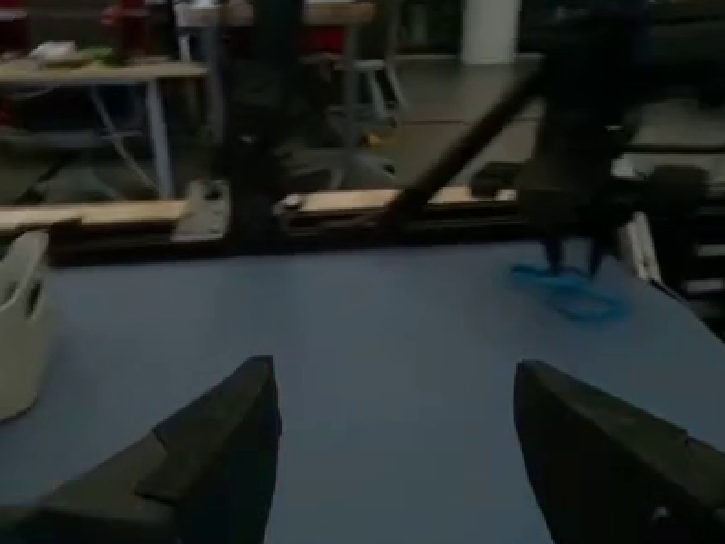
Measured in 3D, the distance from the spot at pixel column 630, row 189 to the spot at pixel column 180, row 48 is 2.56 meters.
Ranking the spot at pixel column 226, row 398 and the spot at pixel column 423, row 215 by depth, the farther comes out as the spot at pixel column 423, row 215.
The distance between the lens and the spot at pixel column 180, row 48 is 2.63 meters.
